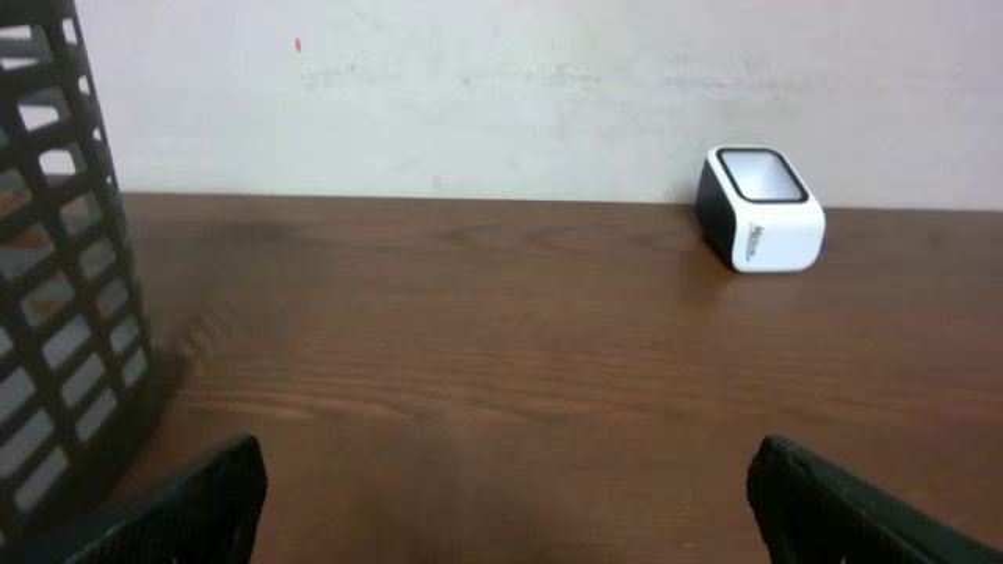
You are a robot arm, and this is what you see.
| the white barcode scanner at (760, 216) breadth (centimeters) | 11.6 |
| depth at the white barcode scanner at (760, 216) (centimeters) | 45.2 |
